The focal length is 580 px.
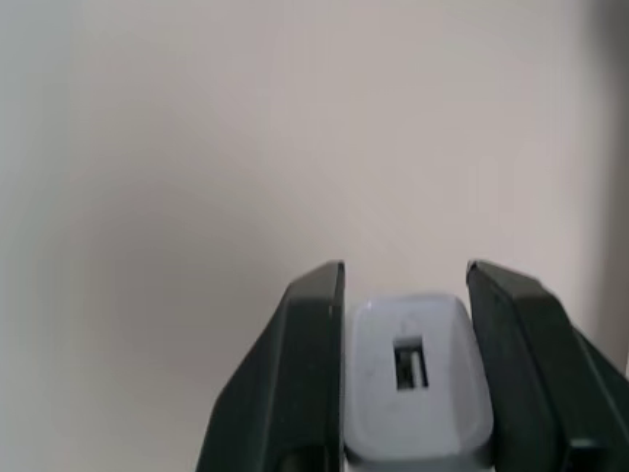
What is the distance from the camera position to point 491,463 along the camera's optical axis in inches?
3.00

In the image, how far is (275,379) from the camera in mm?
67

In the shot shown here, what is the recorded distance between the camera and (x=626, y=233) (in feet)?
0.62

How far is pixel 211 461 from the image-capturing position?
2.47 inches

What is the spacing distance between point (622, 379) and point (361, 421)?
0.03 m

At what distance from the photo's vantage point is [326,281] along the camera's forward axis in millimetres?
88

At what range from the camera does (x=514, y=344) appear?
0.07m

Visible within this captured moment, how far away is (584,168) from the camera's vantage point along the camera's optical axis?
193 millimetres

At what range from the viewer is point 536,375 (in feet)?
0.21

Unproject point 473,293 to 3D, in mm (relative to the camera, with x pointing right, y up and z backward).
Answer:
(26, -10, -94)

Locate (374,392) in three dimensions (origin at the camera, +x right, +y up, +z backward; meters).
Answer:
(0.009, -0.022, -0.082)

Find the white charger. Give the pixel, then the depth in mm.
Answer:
(415,373), 84 mm

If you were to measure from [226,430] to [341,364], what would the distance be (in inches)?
0.66
